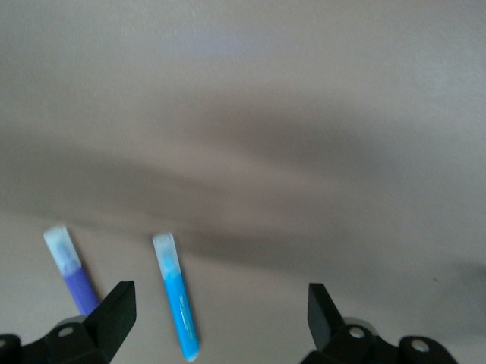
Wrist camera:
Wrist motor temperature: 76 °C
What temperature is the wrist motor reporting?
76 °C
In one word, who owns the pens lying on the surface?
Unknown
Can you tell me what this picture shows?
Two marker-like sticks, one purple and one bright blue, each with a pale end, lie on a plain greyish surface beside a black robot gripper.
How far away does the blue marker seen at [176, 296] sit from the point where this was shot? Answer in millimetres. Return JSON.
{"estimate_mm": 241}
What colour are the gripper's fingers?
Matte black
